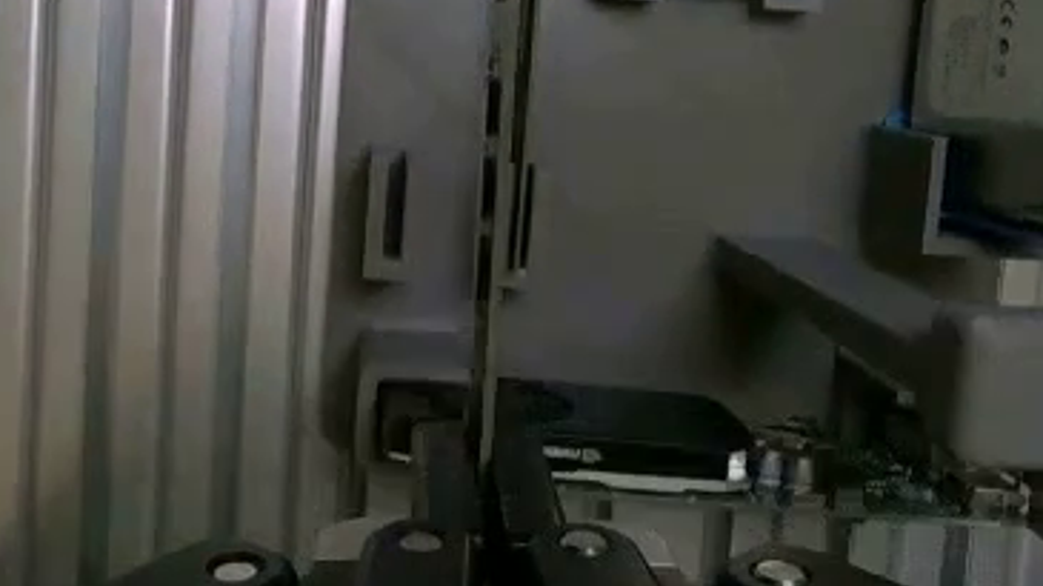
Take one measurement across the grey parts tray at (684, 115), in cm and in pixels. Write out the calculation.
True size ≈ 17.0 cm
Opposite edges: (343, 51), (901, 102)
Size in the image = sqrt((901 - 343)^2 + (102 - 51)^2) = 560 px
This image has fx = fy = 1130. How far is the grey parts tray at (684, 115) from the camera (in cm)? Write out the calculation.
Depth = focal length * true size / size in the image = 1130 * 17.0 / 560 = 34.3 cm
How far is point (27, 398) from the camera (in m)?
0.344
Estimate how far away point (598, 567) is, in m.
0.104
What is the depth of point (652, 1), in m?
0.324
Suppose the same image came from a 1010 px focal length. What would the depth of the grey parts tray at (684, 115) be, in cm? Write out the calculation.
Depth = focal length * true size / size in the image = 1010 * 17.0 / 560 = 30.7 cm
